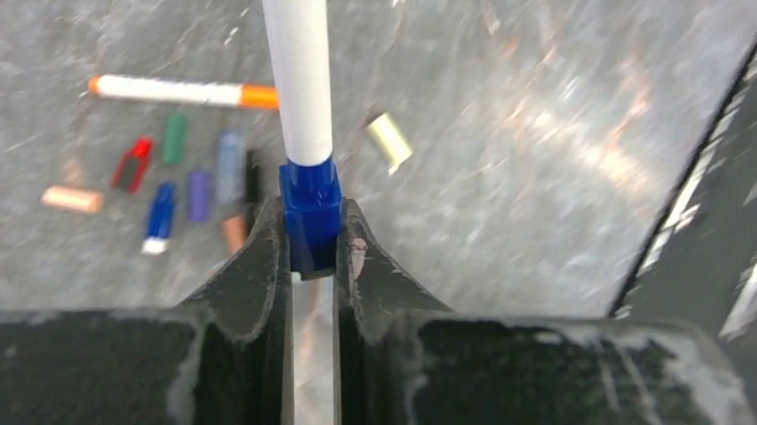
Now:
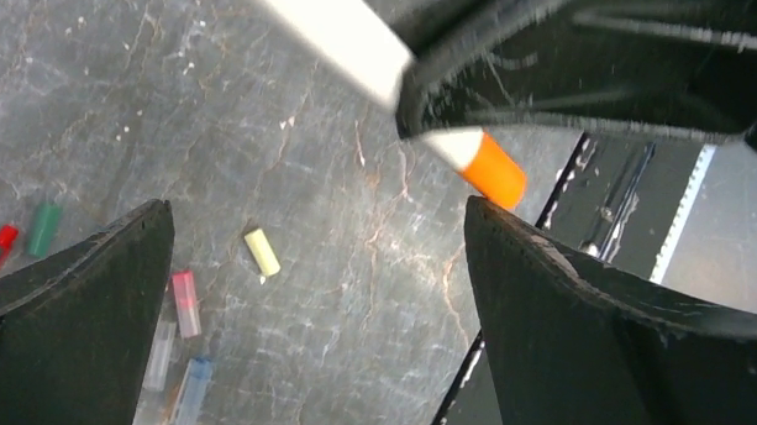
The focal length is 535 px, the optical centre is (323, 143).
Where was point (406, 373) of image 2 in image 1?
[570, 260]
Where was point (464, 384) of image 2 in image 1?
[647, 269]
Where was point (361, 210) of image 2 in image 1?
[497, 83]
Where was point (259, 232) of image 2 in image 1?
[384, 119]
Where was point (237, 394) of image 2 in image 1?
hidden
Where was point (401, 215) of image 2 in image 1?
[548, 84]
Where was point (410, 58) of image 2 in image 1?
moved
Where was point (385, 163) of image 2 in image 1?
[522, 26]
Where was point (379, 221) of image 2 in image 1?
[521, 93]
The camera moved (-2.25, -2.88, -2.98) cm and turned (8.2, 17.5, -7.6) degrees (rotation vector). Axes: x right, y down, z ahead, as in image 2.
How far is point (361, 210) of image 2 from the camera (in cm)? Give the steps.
In image 1: (497, 83)
Lens distortion: small
Without the rotation = (497, 83) rotated by (-8.2, -17.5, 7.6) degrees = (329, 173)
Disparity in y = 173 - 210 = -37 px
Pixels from centre = 173 - 143 = 30 px
Depth = (focal length · move down - pixels from centre · move ahead) / disparity = (535 · (-2.88) - 30 · (-2.98)) / (-37) = (-1540.8 - (-89.4)) / (-37) = -1451.4 / (-37) = 39.2 cm
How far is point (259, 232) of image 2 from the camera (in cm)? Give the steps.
In image 1: (384, 119)
Lens distortion: small
Without the rotation = (384, 119) rotated by (-8.2, -17.5, 7.6) degrees = (217, 194)
Disparity in x = 217 - 259 = -42 px
Pixels from centre = 217 - 323 = -106 px
Depth = (focal length · move right - pixels from centre · move ahead) / disparity = (535 · (-2.25) - (-106) · (-2.98)) / (-42) = (-1203.75 - 315.88) / (-42) = -1519.63 / (-42) = 36.2 cm
